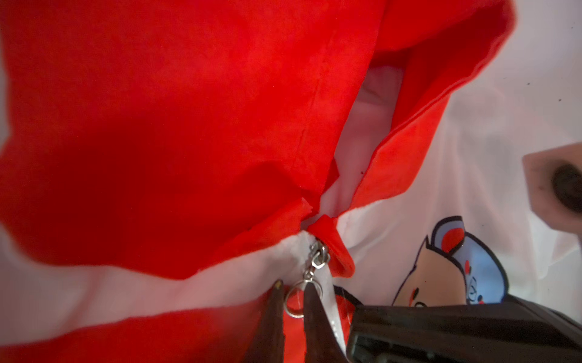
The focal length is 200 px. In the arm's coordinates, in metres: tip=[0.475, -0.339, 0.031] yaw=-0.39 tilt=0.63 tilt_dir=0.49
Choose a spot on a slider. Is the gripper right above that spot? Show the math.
Slider: at (319, 259)
Where the gripper would land: (285, 286)
Error right in the picture ~ 0.020 m
Error up in the picture ~ 0.010 m
Picture right, in the arm's axes = (cos(yaw), sin(yaw)) = (cos(-0.39), sin(-0.39)) = (0.925, -0.380)
Picture up, in the arm's axes = (-sin(yaw), cos(yaw)) = (0.380, 0.925)
Move = error right * picture right + error up * picture up = 0.020 * (0.925, -0.380) + 0.010 * (0.380, 0.925) = (0.022, 0.002) m
New position = tip + move = (0.475, -0.339) + (0.022, 0.002) = (0.497, -0.337) m
Distance to move = sqrt(0.022**2 + 0.002**2) = 0.022 m
Lined up (within 0.02 m)? 0.022 >= 0.02, so no
